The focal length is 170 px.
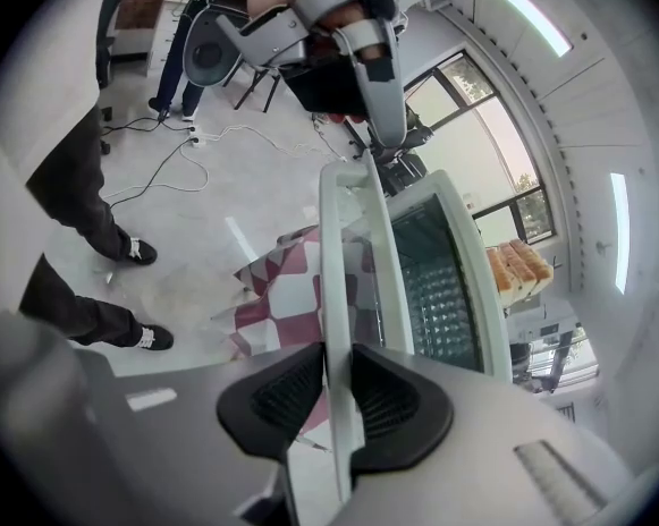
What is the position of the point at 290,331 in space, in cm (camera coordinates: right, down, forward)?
(-6.4, 11.3, 26.8)

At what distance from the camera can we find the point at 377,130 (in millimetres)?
119

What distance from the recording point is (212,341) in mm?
721

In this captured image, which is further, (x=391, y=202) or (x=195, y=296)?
(x=195, y=296)

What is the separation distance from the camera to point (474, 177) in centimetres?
208.3

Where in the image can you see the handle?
[339, 271]

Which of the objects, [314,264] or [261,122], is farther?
[261,122]

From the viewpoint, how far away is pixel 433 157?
231.5 centimetres

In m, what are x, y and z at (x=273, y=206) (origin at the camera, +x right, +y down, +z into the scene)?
(-0.415, -0.415, 1.208)

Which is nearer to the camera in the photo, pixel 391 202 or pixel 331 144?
pixel 391 202

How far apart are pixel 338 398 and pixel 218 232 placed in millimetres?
1057

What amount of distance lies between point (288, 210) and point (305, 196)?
0.890ft

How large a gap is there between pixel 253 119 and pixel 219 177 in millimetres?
858

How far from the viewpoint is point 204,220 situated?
849 millimetres

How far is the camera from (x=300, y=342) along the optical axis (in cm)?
27.0

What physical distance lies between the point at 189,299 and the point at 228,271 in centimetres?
25.1

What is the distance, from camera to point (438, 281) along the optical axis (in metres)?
0.398

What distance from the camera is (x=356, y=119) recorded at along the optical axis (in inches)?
5.40
